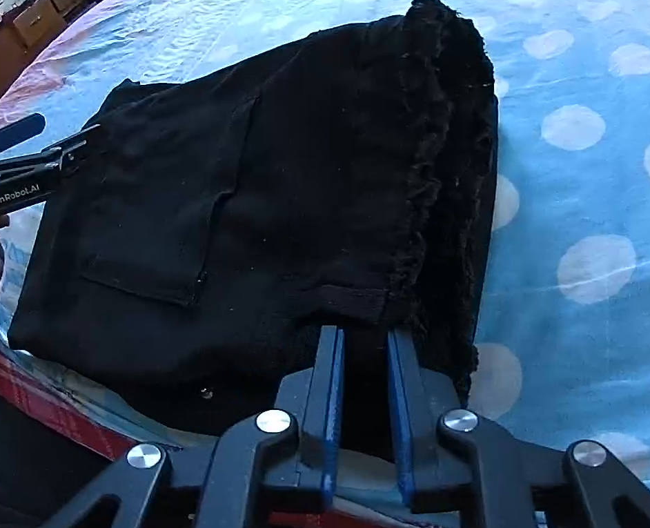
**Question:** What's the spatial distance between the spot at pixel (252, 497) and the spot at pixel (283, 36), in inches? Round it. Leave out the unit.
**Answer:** 14

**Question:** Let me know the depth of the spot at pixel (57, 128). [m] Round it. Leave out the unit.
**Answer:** 0.42

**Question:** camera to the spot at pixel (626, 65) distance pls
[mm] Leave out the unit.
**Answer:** 158

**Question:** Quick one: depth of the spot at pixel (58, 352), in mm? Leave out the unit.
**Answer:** 186

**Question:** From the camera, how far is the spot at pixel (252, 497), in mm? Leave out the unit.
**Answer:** 60

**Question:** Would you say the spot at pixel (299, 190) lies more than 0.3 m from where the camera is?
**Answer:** No

